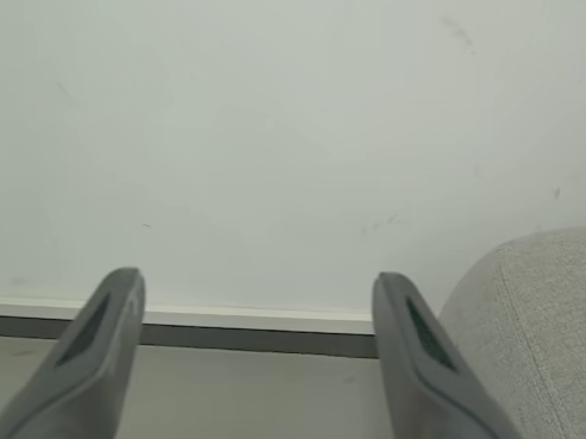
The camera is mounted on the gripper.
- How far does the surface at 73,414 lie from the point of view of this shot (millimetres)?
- about 76 millimetres
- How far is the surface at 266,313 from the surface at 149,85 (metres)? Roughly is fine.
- about 0.34 metres
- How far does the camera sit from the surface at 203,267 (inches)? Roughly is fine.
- about 30 inches
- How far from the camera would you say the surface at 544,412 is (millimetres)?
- about 305 millimetres
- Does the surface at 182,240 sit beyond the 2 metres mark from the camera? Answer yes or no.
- no
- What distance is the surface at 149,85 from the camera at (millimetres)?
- about 652 millimetres
